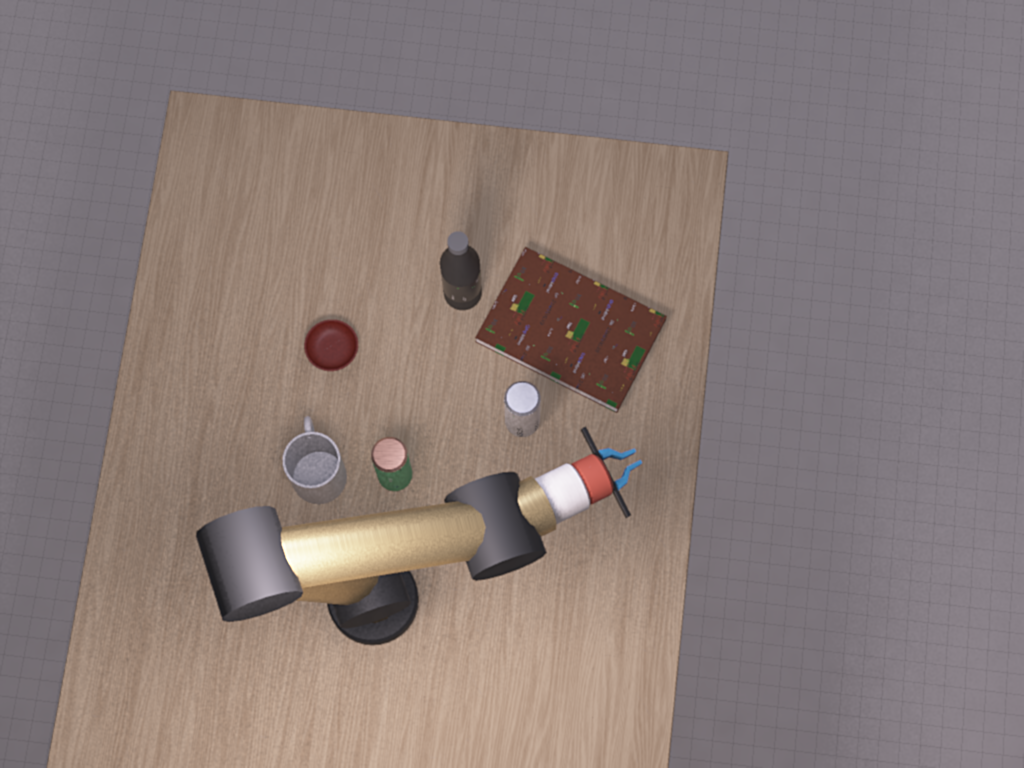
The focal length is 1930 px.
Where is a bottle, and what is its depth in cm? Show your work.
Position in the image: (460, 273)
Endpoints: (441, 272), (480, 269)
Size in pixels = √((480 − 441)² + (272 − 269)²) = 39 px
Actual size ≈ 5.7 cm
Distance = focal length × actual size ÷ size in pixels = 1930 × 5.7 ÷ 39 = 282.1 cm
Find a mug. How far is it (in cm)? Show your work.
Position in the image: (314, 466)
Endpoints: (290, 442), (339, 493)
Size in pixels = √((339 − 290)² + (493 − 442)²) = 71 px
Actual size ≈ 10.8 cm
Distance = focal length × actual size ÷ size in pixels = 1930 × 10.8 ÷ 71 = 293.6 cm
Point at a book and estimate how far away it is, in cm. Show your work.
Position in the image: (570, 329)
Endpoints: (499, 293), (642, 364)
Size in pixels = √((642 − 499)² + (364 − 293)²) = 160 px
Actual size ≈ 24.6 cm
Distance = focal length × actual size ÷ size in pixels = 1930 × 24.6 ÷ 160 = 296.7 cm
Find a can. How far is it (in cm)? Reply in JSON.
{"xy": [522, 408], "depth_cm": 280.3}
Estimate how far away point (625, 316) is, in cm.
295.7
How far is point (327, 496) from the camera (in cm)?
286.8
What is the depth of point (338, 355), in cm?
296.2
